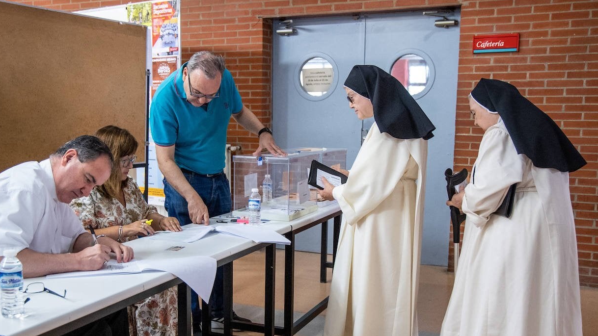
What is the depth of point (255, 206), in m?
3.424
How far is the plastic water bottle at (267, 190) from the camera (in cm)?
385.2
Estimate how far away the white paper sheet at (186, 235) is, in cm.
307.4
